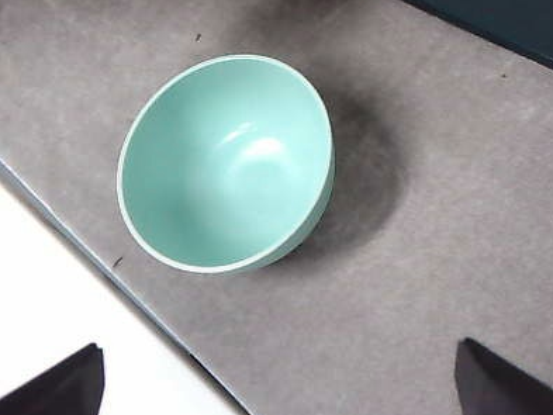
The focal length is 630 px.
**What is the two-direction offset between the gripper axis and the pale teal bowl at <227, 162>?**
left by 3.2 cm / down by 4.0 cm

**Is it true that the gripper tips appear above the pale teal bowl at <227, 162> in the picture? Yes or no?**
no

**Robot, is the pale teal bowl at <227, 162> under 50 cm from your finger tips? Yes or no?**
yes

